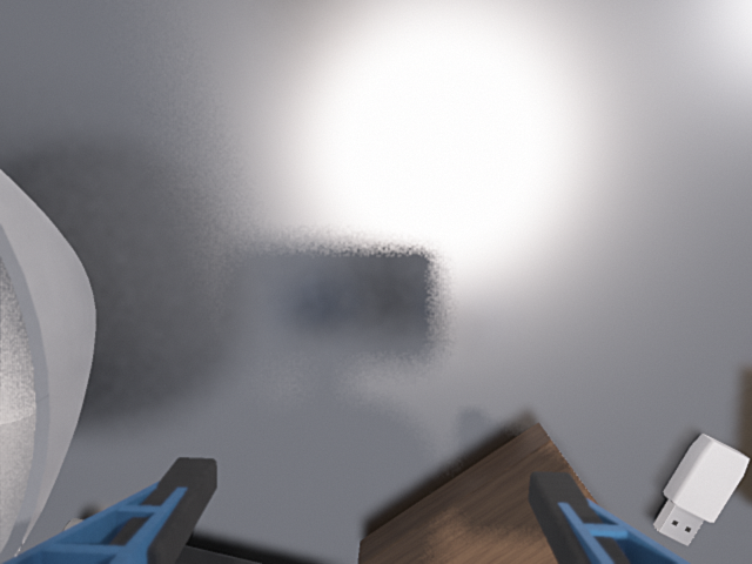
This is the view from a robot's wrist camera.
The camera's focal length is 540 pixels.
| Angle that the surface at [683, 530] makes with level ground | 0° |
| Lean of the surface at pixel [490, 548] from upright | 90° |
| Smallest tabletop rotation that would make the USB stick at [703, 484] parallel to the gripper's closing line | 66° |
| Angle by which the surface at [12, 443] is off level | 63° |
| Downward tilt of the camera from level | 83° |
